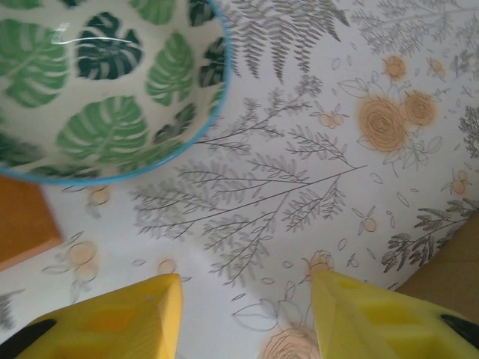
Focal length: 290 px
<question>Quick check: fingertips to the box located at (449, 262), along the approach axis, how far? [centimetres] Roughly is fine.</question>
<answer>About 8 centimetres, forward only.</answer>
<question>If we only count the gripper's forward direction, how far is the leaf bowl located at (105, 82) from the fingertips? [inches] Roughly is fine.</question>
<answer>4 inches or so.</answer>
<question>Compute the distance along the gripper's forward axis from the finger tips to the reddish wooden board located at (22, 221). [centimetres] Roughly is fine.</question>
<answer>Approx. 4 centimetres.</answer>
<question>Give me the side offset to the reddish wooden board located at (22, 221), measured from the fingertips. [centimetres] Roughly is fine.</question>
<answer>10 centimetres left to line up with the reddish wooden board located at (22, 221).</answer>
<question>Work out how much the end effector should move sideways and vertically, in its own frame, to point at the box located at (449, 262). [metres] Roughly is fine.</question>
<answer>The in-plane displacement from the gripper axis to the box located at (449, 262) amounts to 0.14 metres right and 0.06 metres down.</answer>
